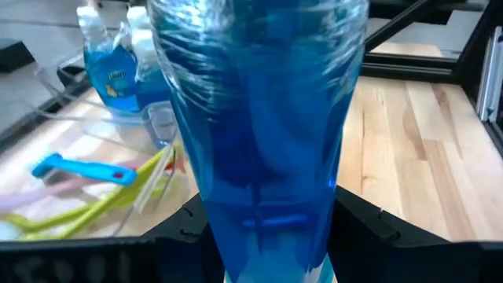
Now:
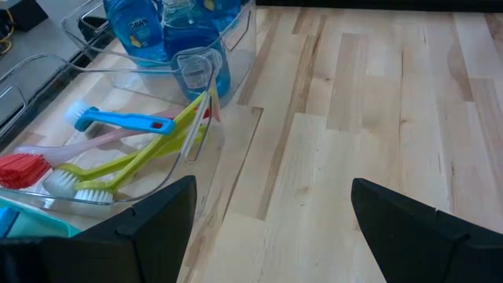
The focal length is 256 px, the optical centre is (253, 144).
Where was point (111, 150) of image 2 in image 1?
[70, 199]
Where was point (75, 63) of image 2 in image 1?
[46, 109]
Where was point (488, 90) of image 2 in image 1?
[439, 150]
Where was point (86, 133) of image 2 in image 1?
[44, 180]
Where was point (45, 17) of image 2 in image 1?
[32, 61]
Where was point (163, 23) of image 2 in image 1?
[137, 78]
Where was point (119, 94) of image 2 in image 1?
[89, 141]
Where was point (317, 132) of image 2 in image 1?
hidden
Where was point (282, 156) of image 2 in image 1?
hidden
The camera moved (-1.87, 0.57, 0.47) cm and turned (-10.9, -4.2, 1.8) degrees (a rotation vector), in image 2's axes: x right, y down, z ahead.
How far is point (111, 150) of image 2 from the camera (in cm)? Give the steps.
In image 1: (70, 199)
Lens distortion: small
Without the rotation = (70, 199) rotated by (10.9, 4.2, -1.8) degrees = (102, 153)
Disparity in x = 102 - 111 = -9 px, too small to triangulate
Estimated depth ≈ 35.1 cm
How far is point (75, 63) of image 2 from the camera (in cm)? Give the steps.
In image 1: (46, 109)
Lens distortion: small
Without the rotation = (46, 109) rotated by (10.9, 4.2, -1.8) degrees = (66, 67)
Disparity in x = 66 - 75 = -9 px, too small to triangulate
Estimated depth ≈ 45.6 cm
